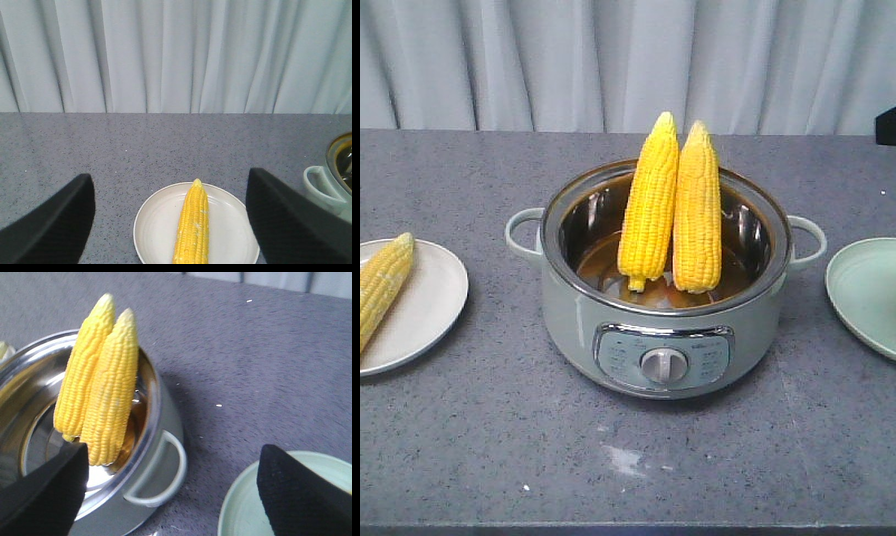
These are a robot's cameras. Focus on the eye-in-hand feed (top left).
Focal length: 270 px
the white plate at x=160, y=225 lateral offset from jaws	1.1 centimetres left
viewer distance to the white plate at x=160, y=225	45.8 centimetres
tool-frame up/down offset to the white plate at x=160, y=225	25.8 centimetres down
